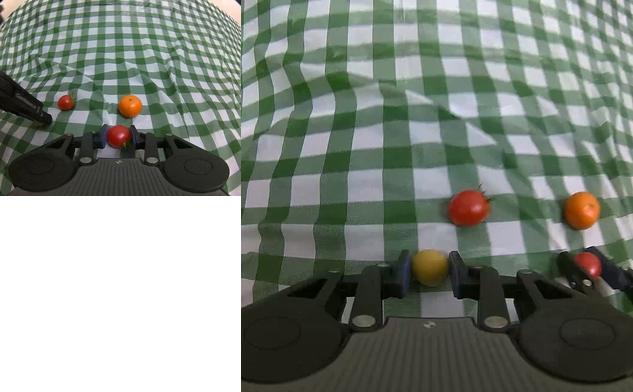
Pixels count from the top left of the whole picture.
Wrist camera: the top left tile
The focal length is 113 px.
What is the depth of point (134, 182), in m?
0.040
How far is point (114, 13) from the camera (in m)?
0.337
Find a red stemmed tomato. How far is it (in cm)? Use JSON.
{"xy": [118, 136], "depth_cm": 12.0}
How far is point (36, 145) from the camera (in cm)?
13.3
